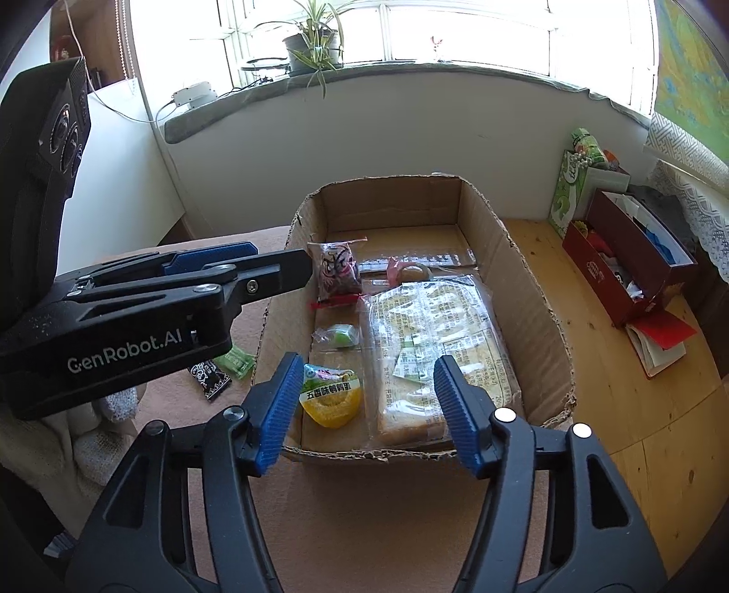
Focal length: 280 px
(1) How far away from the viewer does the cardboard box at (538, 292) sit? Tell me briefly.
Solution: Depth: 0.156 m.
(2) How far is the spot at (182, 302) from me, looking through this camera? Answer in a sentence.
Solution: It's roughly 0.061 m from the lens.
(3) How far is the bread pack at (438, 347) from where the picture was taken? Tell me briefly.
Solution: 0.160 m from the camera.
(4) closest to cam between the yellow snack pouch at (331, 395) and the spot at (356, 462)? Answer in a sentence.
Solution: The spot at (356, 462) is nearer.
(5) Can you tell how far the spot at (576, 169) is from the camera? Tell me briefly.
Solution: Looks like 0.530 m.
(6) State how much farther from the camera the spot at (423, 149) is than the spot at (587, 316). Tell me briefly.
Solution: Around 0.150 m, I think.
